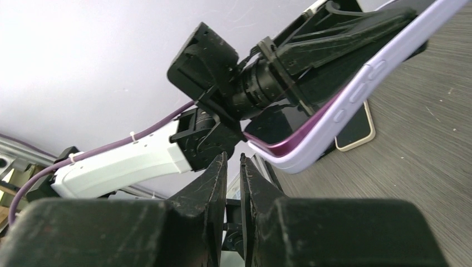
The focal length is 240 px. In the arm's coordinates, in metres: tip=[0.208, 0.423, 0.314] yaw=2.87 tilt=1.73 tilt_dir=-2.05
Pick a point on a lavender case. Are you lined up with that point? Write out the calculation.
Lavender case: at (321, 128)
Where the gripper would land, going straight down: below the image
Gap right in the image: about 0.056 m
Gap up in the image: about -0.020 m (measured in the arm's xy plane; from this camera angle, the point appears above the landing spot)
Image right, in the arm's axes = (cos(yaw), sin(yaw)) = (cos(2.87), sin(2.87)) = (-0.963, 0.268)
Image up, in the arm's axes = (-sin(yaw), cos(yaw)) = (-0.268, -0.963)
Move = gap right * image right + gap up * image up = 0.056 * (-0.963, 0.268) + (-0.020) * (-0.268, -0.963) = (-0.049, 0.034) m
New position = tip + move = (0.208, 0.423) + (-0.049, 0.034) = (0.159, 0.457) m
Length of the move = sqrt((-0.049)^2 + 0.034^2) = 0.060 m
Lined up (within 0.02 m)? 0.060 >= 0.02, so no
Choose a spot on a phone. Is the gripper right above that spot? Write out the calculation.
Phone: at (356, 134)
Where the gripper would land, going straight down: below the image
Gap right in the image: about 0.008 m
Gap up in the image: about 0.250 m
Image right, in the arm's axes = (cos(yaw), sin(yaw)) = (cos(2.87), sin(2.87)) = (-0.963, 0.268)
Image up, in the arm's axes = (-sin(yaw), cos(yaw)) = (-0.268, -0.963)
Move = gap right * image right + gap up * image up = 0.008 * (-0.963, 0.268) + 0.250 * (-0.268, -0.963) = (-0.075, -0.239) m
New position = tip + move = (0.208, 0.423) + (-0.075, -0.239) = (0.133, 0.184) m
Length of the move = sqrt((-0.075)^2 + (-0.239)^2) = 0.250 m
Lined up (within 0.02 m)? 0.250 >= 0.02, so no
